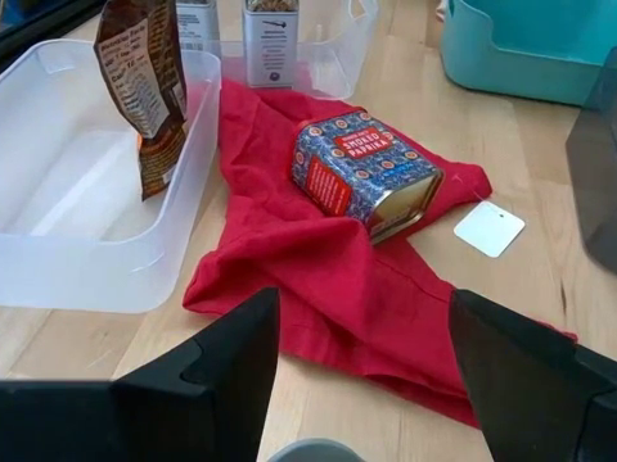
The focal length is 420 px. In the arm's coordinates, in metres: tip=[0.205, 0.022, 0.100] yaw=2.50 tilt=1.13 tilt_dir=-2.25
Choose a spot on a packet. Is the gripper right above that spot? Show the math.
Packet: at (143, 89)
Where the gripper would land: (318, 447)
Error right in the image ≈ -0.111 m
Error up in the image ≈ 0.168 m
Image right, in the arm's axes = (cos(yaw), sin(yaw)) = (cos(2.50), sin(2.50)) = (-0.801, 0.598)
Image up, in the arm's axes = (-sin(yaw), cos(yaw)) = (-0.598, -0.801)
Move = error right · image right + error up · image up = -0.111 · (-0.801, 0.598) + 0.168 · (-0.598, -0.801) = (-0.012, -0.201) m
Target = tip + move = (0.205, 0.022) + (-0.012, -0.201) = (0.193, -0.179) m
Distance to move = √((-0.012)² + (-0.201)²) = 0.201 m
Lined up (within 0.02 m)? 0.201 ≥ 0.02, so no
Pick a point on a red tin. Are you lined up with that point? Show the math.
Red tin: at (365, 171)
Where the gripper would land: (318, 447)
Error right in the image ≈ 0.023 m
Error up in the image ≈ 0.137 m
Image right, in the arm's axes = (cos(yaw), sin(yaw)) = (cos(2.50), sin(2.50)) = (-0.801, 0.598)
Image up, in the arm's axes = (-sin(yaw), cos(yaw)) = (-0.598, -0.801)
Move = error right · image right + error up · image up = 0.023 · (-0.801, 0.598) + 0.137 · (-0.598, -0.801) = (-0.100, -0.096) m
Target = tip + move = (0.205, 0.022) + (-0.100, -0.096) = (0.105, -0.074) m
Distance to move = √((-0.100)² + (-0.096)²) = 0.139 m
Lined up (within 0.02 m)? 0.139 ≥ 0.02, so no
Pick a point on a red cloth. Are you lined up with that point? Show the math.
Red cloth: at (312, 270)
Where the gripper would land: (318, 447)
Error right in the image ≈ -0.006 m
Error up in the image ≈ 0.075 m
Image right, in the arm's axes = (cos(yaw), sin(yaw)) = (cos(2.50), sin(2.50)) = (-0.801, 0.598)
Image up, in the arm's axes = (-sin(yaw), cos(yaw)) = (-0.598, -0.801)
Move = error right · image right + error up · image up = -0.006 · (-0.801, 0.598) + 0.075 · (-0.598, -0.801) = (-0.040, -0.064) m
Target = tip + move = (0.205, 0.022) + (-0.040, -0.064) = (0.165, -0.042) m
Distance to move = √((-0.040)² + (-0.064)²) = 0.075 m
Lined up (within 0.02 m)? 0.075 ≥ 0.02, so no
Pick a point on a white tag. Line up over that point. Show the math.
White tag: at (489, 227)
Where the gripper would land: (318, 447)
Error right in the image ≈ 0.122 m
Error up in the image ≈ 0.150 m
Image right, in the arm's axes = (cos(yaw), sin(yaw)) = (cos(2.50), sin(2.50)) = (-0.801, 0.598)
Image up, in the arm's axes = (-sin(yaw), cos(yaw)) = (-0.598, -0.801)
Move = error right · image right + error up · image up = 0.122 · (-0.801, 0.598) + 0.150 · (-0.598, -0.801) = (-0.187, -0.047) m
Target = tip + move = (0.205, 0.022) + (-0.187, -0.047) = (0.018, -0.025) m
Distance to move = √((-0.187)² + (-0.047)²) = 0.193 m
Lined up already (within 0.02 m)? 0.193 ≥ 0.02, so no
